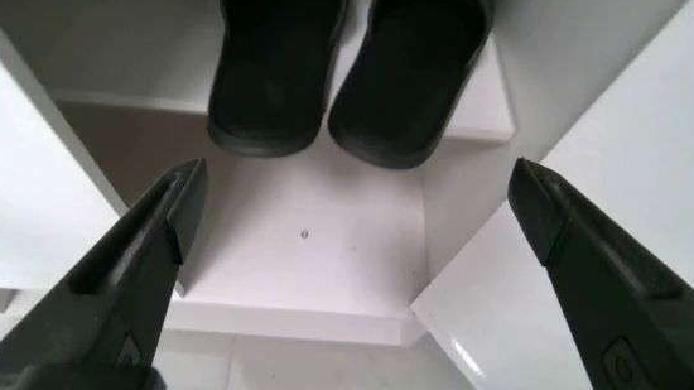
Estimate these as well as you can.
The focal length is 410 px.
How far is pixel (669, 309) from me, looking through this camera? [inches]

The depth is 3.1 in.

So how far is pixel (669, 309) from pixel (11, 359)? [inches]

Straight line: 4.5 in.

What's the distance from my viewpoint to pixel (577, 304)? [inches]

3.9 in, roughly.

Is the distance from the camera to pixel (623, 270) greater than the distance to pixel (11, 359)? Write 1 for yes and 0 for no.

1

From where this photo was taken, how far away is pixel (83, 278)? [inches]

Maybe 3.1 in.

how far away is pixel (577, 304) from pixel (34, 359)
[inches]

I get 4.3 in.

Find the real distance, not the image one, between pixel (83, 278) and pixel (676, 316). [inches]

That's roughly 4.4 in.

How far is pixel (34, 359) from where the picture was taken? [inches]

About 2.5 in.

